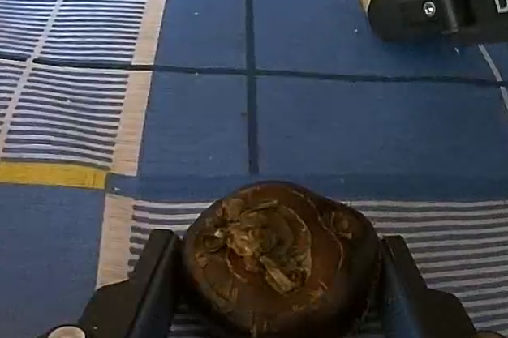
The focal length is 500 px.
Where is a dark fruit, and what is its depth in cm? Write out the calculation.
Position in the image: (281, 265)
Opposite edges: (185, 235), (365, 309)
Apparent size = sqrt((365 - 185)^2 + (309 - 235)^2) = 195 px
Actual size: about 4.3 cm
Distance = focal length * actual size / apparent size = 500 * 4.3 / 195 = 11.0 cm
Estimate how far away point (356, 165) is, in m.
0.149
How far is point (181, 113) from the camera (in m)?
0.155
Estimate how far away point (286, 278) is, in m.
0.100
